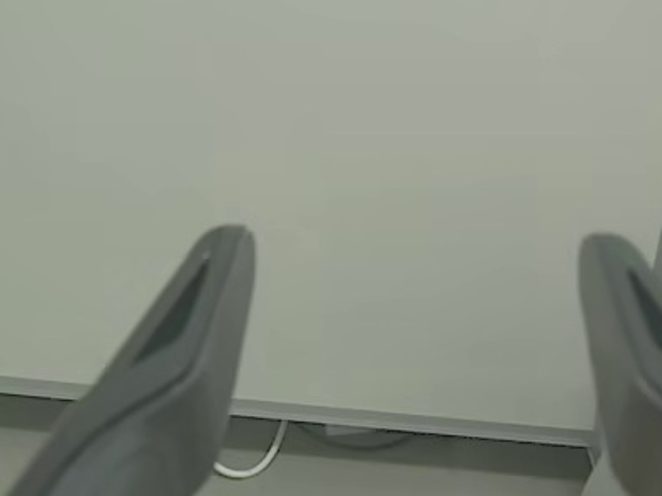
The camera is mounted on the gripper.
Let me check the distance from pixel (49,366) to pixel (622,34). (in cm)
63.2 cm
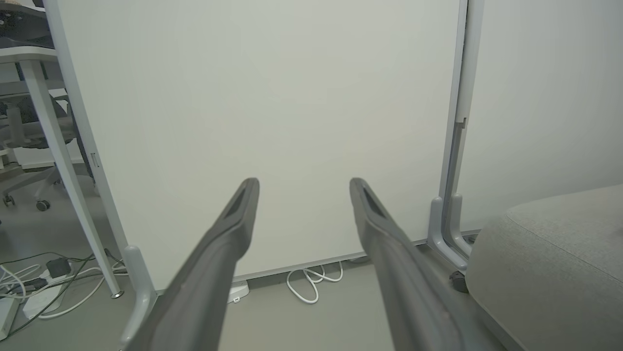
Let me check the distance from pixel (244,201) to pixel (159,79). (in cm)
60.1 cm
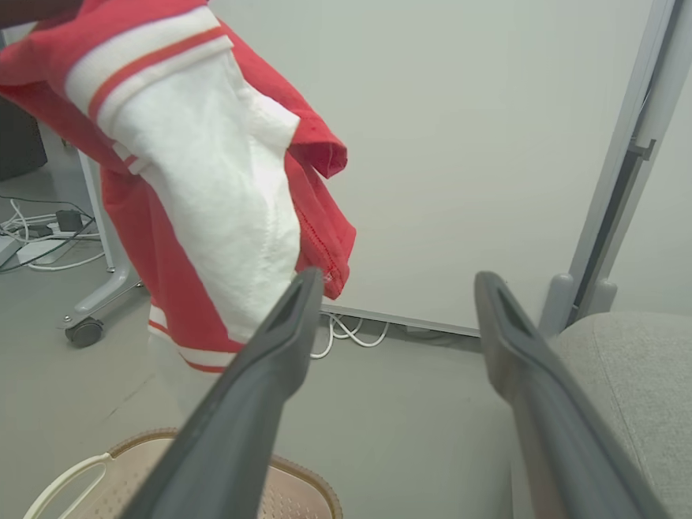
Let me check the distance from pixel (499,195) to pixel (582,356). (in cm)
35.8 cm
